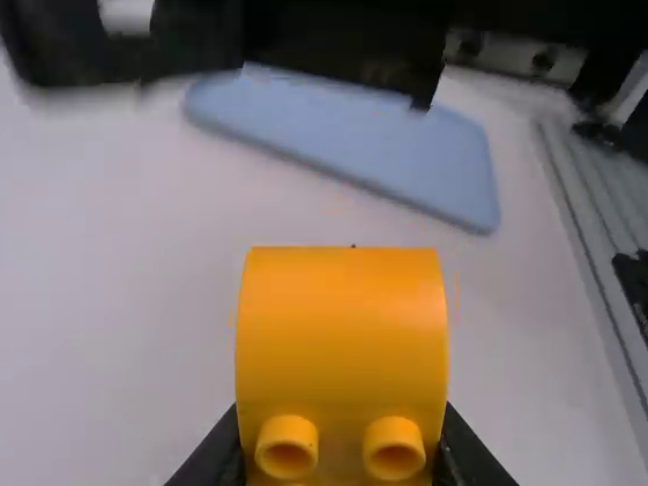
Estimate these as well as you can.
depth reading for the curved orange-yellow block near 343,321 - 7.0 cm.
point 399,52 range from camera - 11.4 cm.
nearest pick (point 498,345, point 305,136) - Point 498,345.
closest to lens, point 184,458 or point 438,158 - Point 184,458.
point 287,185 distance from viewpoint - 44.9 cm.
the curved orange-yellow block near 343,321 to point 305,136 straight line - 46.8 cm.
